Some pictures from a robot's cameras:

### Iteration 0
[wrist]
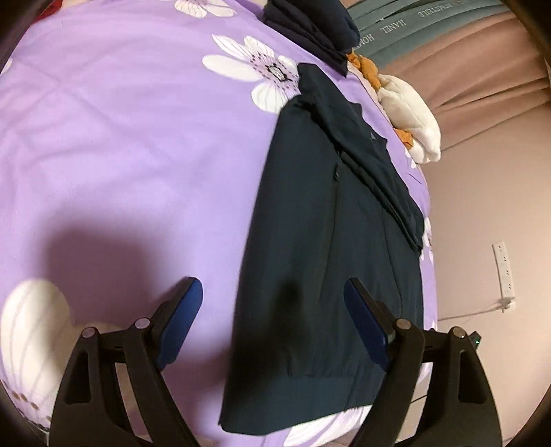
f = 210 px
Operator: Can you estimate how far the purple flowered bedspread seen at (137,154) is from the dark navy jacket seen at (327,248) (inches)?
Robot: Somewhere around 6.7 inches.
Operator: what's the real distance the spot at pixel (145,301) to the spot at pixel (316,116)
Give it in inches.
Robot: About 11.9 inches apart.
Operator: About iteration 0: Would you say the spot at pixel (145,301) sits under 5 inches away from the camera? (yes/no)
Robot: yes

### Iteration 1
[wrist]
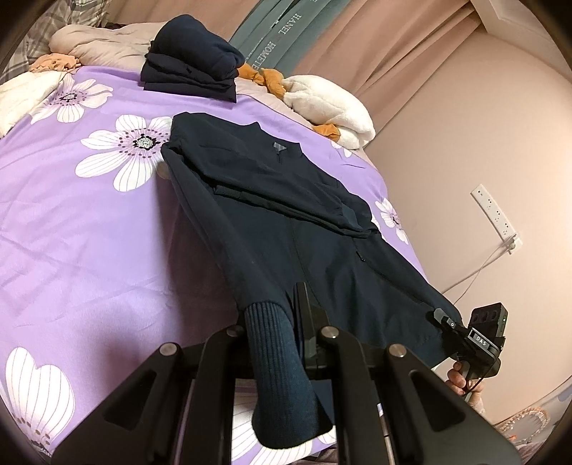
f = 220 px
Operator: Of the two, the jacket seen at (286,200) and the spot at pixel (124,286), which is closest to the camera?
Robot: The spot at pixel (124,286), I think.
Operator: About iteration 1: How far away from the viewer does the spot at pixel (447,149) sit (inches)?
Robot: It's 40.1 inches away.

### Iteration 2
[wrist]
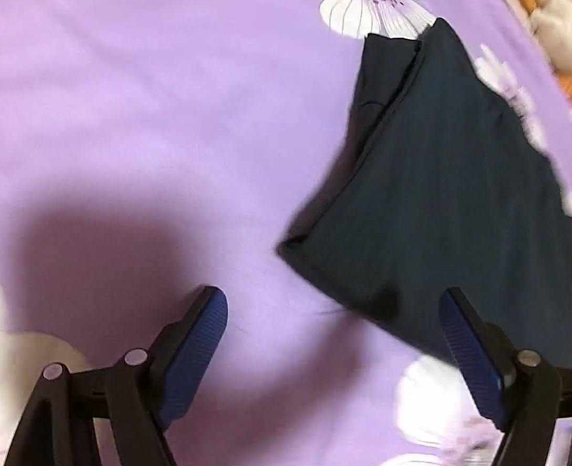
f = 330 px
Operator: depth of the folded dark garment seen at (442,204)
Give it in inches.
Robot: Approximately 7.0 inches.

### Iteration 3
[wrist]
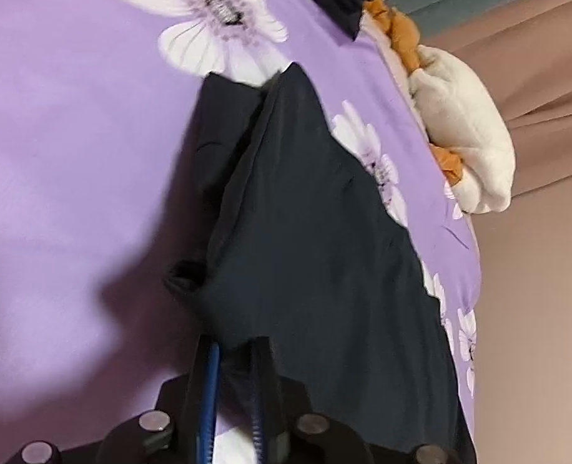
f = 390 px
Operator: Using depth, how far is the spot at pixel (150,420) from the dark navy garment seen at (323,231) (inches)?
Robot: The distance is about 8.3 inches.
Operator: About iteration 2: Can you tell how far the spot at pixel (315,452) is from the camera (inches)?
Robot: Somewhere near 4.8 inches.
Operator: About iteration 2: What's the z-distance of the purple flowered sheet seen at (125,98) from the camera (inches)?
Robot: Looks like 4.7 inches.
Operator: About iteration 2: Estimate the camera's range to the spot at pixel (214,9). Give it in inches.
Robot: Approximately 6.0 inches.
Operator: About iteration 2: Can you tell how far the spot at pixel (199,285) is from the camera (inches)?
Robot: About 4.8 inches.
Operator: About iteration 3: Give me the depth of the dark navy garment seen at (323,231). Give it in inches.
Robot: Roughly 10.8 inches.
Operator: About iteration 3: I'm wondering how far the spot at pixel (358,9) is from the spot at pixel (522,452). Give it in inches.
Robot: It's about 49.5 inches.
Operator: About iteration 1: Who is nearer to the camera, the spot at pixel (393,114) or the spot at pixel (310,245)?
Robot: Going with the spot at pixel (310,245).
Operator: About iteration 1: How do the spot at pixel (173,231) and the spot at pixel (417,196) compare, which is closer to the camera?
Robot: Closer: the spot at pixel (173,231)
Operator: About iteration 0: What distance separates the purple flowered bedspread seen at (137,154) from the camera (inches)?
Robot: Somewhere near 4.2 inches.
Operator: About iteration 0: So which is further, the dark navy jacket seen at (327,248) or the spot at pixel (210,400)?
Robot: The dark navy jacket seen at (327,248) is deeper.
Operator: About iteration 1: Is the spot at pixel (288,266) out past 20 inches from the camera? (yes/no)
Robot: no
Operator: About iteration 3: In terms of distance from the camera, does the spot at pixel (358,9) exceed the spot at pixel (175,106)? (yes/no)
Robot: yes
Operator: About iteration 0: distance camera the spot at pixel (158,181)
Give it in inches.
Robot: The depth is 4.4 inches.
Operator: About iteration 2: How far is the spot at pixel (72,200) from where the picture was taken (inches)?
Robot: It's 4.0 inches away.
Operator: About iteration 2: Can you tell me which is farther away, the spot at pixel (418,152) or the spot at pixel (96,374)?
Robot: Farther: the spot at pixel (418,152)
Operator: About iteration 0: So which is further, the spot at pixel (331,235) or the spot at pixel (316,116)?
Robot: The spot at pixel (316,116) is the farther one.
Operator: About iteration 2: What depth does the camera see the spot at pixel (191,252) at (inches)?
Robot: About 4.8 inches.
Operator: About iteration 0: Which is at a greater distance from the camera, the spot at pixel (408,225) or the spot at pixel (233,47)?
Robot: The spot at pixel (408,225) is more distant.
